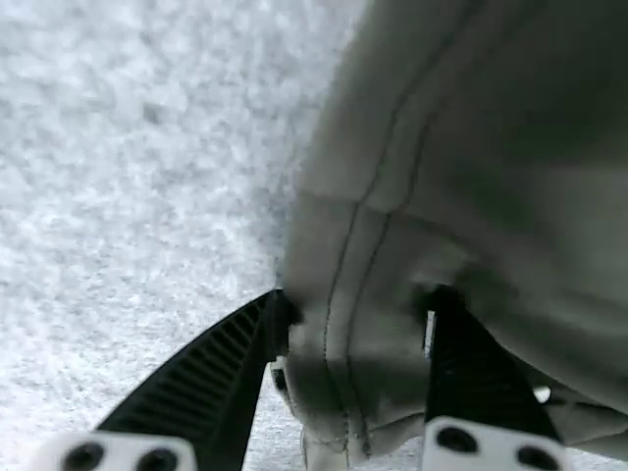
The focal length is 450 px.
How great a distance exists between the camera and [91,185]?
93 mm

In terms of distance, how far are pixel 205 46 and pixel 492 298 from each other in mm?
95

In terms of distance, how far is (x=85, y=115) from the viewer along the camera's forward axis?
0.265 ft

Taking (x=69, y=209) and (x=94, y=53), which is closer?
(x=94, y=53)

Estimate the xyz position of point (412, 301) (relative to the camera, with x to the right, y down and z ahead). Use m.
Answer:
(0.030, 0.019, 0.120)

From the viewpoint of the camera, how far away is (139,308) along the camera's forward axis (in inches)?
5.10

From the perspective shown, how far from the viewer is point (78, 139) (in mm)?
84

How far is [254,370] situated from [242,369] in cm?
1.1

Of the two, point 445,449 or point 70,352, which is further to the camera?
point 70,352

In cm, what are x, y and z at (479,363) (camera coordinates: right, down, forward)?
(3.6, 2.7, 9.2)

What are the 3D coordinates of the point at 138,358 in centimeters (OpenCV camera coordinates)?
(-5.6, 4.4, 15.3)

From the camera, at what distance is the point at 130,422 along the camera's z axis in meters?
0.08

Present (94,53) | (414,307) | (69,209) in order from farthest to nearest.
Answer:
(414,307)
(69,209)
(94,53)

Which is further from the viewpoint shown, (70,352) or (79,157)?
(70,352)

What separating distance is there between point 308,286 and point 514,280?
0.05 m

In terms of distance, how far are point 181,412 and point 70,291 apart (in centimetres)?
5.8

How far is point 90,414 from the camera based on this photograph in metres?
0.19

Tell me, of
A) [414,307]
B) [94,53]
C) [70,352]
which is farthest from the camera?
[70,352]

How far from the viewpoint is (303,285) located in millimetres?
116

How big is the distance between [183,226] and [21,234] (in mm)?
38

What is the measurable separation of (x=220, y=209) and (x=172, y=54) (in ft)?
0.12

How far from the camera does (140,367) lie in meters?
0.16

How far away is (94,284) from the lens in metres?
0.12
